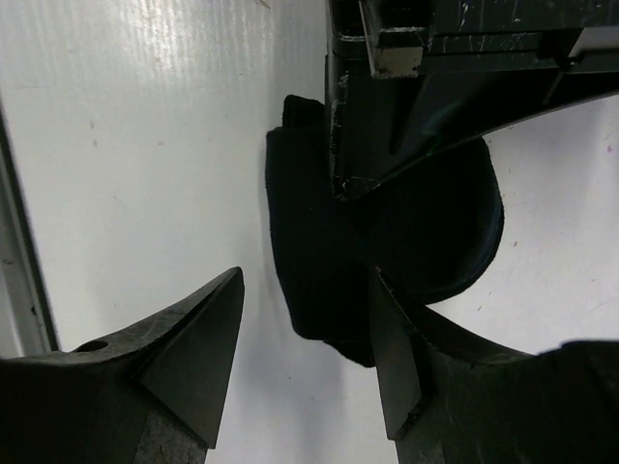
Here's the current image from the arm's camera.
Quick one: the spot at [547, 15] or the spot at [13, 170], which is farther out from the camera? Answer: The spot at [13, 170]
Quick one: the spot at [448, 332] or the spot at [8, 97], which is farther out from the camera? Answer: The spot at [8, 97]
Quick one: the spot at [544, 382] or the spot at [211, 87], which is farther out from the camera? Answer: The spot at [211, 87]
Depth to the spot at [157, 255], please. (in centimetres) A rough figure will do. Answer: Roughly 18 cm
From the spot at [448, 332], how far is the spot at [544, 382]? (in centimetres) A rough figure will do. Answer: Roughly 5 cm
